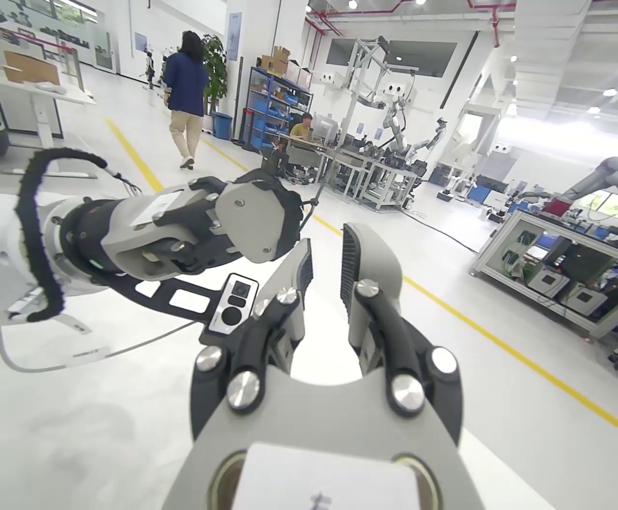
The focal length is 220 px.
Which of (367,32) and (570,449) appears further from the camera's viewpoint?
(367,32)

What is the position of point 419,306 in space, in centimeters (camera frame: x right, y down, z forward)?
(80.4, 59.2, 186.8)

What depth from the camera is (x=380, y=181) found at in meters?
4.124

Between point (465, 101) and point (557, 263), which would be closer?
point (557, 263)

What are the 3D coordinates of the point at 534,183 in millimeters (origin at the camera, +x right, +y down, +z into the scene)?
(4941, -1319, 5134)

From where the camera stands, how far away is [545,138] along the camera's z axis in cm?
515.2

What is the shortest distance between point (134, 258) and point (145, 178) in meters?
2.889

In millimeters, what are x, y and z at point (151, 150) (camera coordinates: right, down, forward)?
(-2485, -1235, 3030)

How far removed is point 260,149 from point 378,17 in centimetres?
478.5

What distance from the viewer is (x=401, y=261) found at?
8.294 ft

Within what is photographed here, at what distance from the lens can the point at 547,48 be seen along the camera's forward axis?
12.686ft

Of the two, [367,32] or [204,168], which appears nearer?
[204,168]

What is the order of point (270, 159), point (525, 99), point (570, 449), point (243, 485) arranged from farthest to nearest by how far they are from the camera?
point (525, 99) → point (270, 159) → point (570, 449) → point (243, 485)

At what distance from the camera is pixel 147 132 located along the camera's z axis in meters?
3.689

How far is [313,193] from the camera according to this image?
3.803 metres

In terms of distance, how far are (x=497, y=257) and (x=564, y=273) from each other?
58.0 cm

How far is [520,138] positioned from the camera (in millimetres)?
5479

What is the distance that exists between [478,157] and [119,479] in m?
7.749

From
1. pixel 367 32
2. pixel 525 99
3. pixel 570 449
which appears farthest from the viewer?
pixel 367 32

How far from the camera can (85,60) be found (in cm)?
501.7

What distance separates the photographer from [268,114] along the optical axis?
4.612 m

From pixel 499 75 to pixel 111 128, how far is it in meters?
8.212

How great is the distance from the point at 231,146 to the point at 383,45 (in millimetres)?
3447
